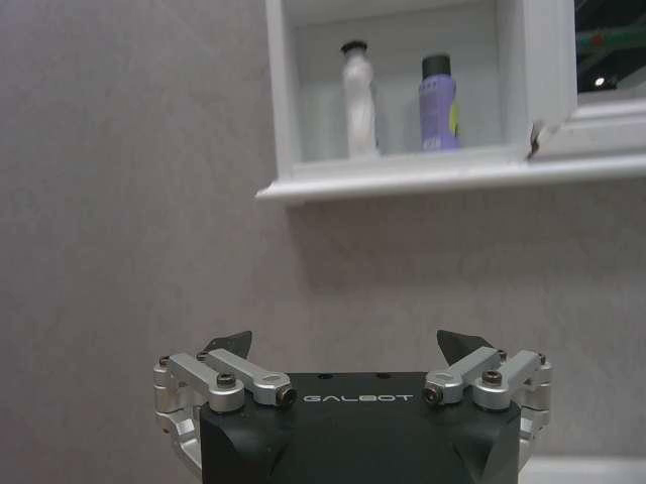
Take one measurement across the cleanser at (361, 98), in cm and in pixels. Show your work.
Physical size: about 3.5 cm
Edges: (344, 99), (374, 98)
Size in pixels = sqrt((374 - 344)^2 + (99 - 98)^2) = 30 px
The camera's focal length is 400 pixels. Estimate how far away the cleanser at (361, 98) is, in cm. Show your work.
Distance from the camera = focal length * physical size / size in pixels = 400 * 3.5 / 30 = 46.7 cm
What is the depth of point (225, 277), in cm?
58.8
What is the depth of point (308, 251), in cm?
56.7
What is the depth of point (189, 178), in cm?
58.8
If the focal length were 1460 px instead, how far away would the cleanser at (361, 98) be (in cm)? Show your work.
Distance from the camera = focal length * physical size / size in pixels = 1460 * 3.5 / 30 = 170.3 cm
